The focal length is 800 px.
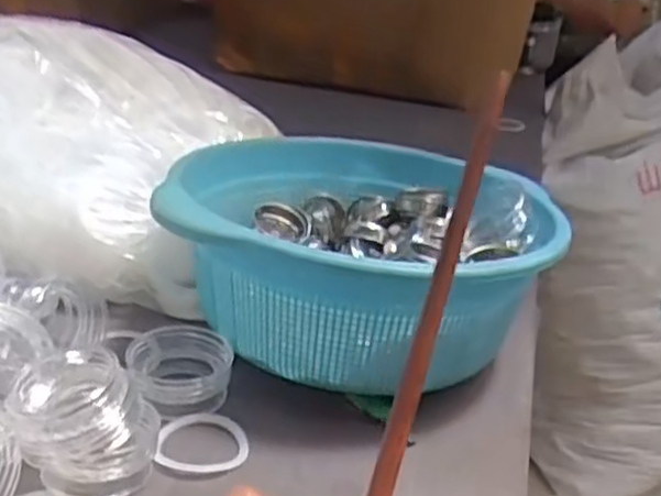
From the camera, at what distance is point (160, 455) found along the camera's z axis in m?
0.481

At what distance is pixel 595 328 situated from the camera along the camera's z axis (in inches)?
57.28

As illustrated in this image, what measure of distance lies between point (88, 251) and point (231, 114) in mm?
211

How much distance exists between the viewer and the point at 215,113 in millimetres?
749

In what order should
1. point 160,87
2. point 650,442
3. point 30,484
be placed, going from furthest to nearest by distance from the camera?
point 650,442 > point 160,87 > point 30,484

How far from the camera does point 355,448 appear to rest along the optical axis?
1.678ft

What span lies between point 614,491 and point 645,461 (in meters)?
0.082

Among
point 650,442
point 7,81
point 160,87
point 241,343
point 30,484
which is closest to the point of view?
point 30,484

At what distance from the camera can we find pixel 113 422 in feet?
1.498

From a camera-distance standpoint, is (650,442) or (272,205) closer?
(272,205)

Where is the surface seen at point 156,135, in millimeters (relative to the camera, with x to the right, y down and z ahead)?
(-149, -96, 700)

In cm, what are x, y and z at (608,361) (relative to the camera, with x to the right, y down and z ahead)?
(51.9, 21.1, 147.8)

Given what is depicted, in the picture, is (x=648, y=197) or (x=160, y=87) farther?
(x=648, y=197)

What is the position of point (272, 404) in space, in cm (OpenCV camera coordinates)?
(-3.9, 10.6, 54.1)

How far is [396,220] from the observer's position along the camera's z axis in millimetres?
700

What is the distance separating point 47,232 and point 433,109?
89.3cm

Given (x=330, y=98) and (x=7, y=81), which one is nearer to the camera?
(x=7, y=81)

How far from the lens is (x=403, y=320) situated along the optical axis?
49.3 centimetres

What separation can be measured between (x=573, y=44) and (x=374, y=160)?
1944 millimetres

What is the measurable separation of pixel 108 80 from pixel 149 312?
0.230 m

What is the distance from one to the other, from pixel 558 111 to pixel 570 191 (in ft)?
0.549

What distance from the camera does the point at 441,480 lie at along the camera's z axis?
494mm

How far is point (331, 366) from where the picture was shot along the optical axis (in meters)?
0.515
